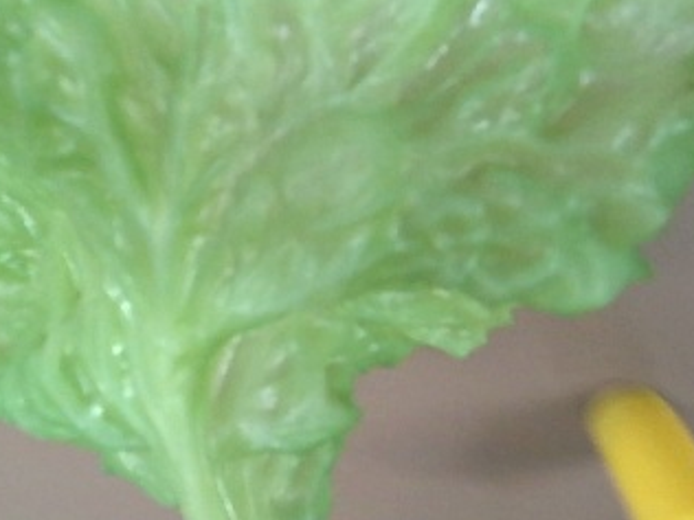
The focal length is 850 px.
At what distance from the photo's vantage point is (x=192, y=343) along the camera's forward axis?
110 millimetres

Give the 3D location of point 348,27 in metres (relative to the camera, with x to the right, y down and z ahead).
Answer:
(0.000, -0.028, 0.104)

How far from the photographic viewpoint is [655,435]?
1.483 ft

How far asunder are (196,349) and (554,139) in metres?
0.05

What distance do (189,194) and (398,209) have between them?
26 mm

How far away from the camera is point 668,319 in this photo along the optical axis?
488 mm

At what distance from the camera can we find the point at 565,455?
20.40 inches

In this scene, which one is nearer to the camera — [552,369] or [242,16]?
[242,16]

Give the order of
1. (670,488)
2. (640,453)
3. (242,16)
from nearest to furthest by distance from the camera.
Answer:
(242,16) < (670,488) < (640,453)

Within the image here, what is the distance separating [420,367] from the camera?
1.648ft

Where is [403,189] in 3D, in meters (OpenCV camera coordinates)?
(0.007, -0.009, 0.108)

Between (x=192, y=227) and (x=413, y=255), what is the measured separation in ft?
0.10

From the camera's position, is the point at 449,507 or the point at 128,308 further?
the point at 449,507

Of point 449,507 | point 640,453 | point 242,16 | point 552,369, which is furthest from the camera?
point 449,507

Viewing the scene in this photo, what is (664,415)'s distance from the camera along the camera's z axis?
0.47m

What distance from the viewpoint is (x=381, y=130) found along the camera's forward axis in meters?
0.10

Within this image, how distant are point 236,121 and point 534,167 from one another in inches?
1.57

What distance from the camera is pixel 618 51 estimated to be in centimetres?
10.9

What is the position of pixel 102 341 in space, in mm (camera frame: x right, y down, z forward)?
(-32, 11, 110)

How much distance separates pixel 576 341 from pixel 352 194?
1.352ft

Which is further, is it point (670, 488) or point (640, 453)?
point (640, 453)

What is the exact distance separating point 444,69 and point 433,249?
24 mm

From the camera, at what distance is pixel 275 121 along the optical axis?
10.5 centimetres
